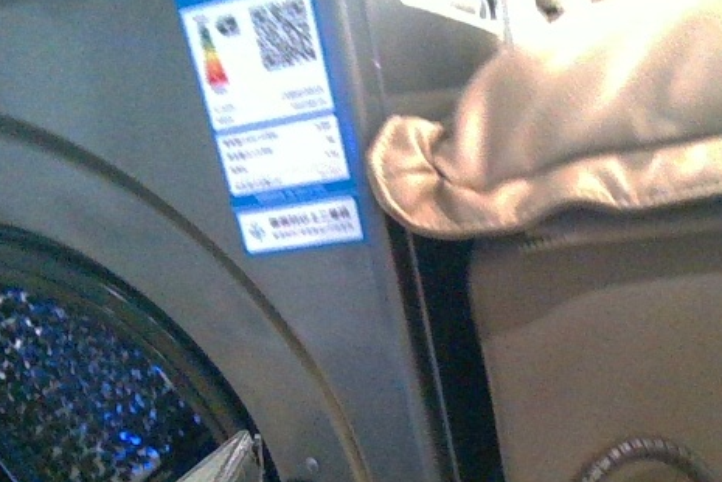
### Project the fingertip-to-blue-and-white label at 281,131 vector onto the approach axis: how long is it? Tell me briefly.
Around 20.3 cm to go.

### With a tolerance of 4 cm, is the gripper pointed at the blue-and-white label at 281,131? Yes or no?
No.

